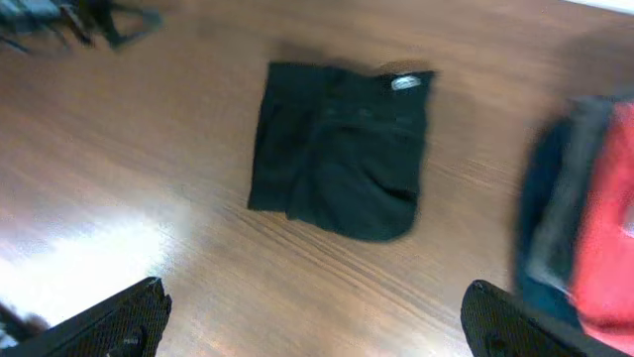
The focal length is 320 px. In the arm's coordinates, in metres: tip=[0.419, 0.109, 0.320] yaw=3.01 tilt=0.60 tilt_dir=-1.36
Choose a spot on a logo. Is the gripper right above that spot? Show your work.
Logo: at (403, 81)
Spot straight below the gripper: (373, 239)
Gap right in the image ≈ 0.041 m
Gap up in the image ≈ 0.188 m
Image right, in the arm's axes = (cos(yaw), sin(yaw)) = (cos(3.01), sin(3.01)) = (-0.991, 0.131)
Image up, in the arm's axes = (-sin(yaw), cos(yaw)) = (-0.131, -0.991)
Move = gap right · image right + gap up · image up = 0.041 · (-0.991, 0.131) + 0.188 · (-0.131, -0.991) = (-0.065, -0.181) m
Goal = tip + move = (0.419, 0.109) + (-0.065, -0.181) = (0.354, -0.072) m
Length of the move = √((-0.065)² + (-0.181)²) = 0.192 m
Lined up (within 0.02 m)? 0.192 ≥ 0.02, so no
